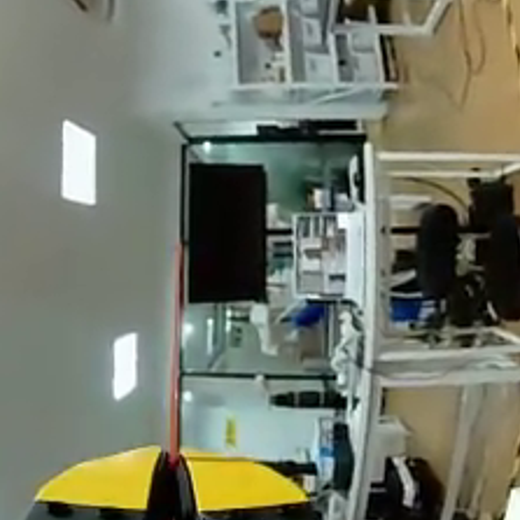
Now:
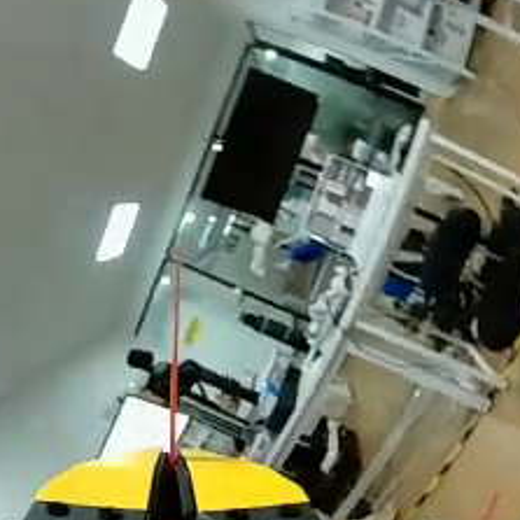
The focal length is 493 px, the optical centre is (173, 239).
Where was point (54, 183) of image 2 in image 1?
[48, 337]
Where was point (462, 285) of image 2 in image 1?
[464, 278]
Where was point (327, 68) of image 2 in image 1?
[263, 138]
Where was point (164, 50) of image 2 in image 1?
[106, 178]
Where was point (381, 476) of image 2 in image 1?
[464, 485]
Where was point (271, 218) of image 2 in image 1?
[263, 297]
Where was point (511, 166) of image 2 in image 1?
[463, 148]
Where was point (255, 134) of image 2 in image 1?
[216, 223]
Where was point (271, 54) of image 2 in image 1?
[207, 145]
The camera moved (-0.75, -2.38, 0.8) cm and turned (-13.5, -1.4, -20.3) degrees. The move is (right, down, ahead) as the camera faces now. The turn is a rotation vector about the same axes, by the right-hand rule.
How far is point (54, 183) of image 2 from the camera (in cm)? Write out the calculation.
Same point in image 1: (48, 337)
Lens distortion: small
With the camera's turn undone = (48, 337) rotated by (13.5, 1.4, 20.3) degrees = (56, 175)
Parallax in y = 175 − 183 = -8 px, too small to triangulate
Depth ≈ 333.9 cm
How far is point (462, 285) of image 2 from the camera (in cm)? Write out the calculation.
Same point in image 1: (464, 278)
Lens distortion: too large to triangulate
Depth ≈ 228.8 cm
